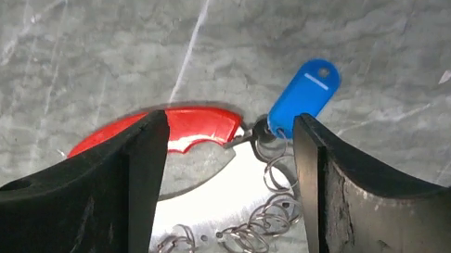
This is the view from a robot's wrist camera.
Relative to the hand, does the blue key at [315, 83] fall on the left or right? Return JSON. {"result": "right"}
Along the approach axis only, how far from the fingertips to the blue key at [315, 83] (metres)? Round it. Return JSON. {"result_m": 0.03}
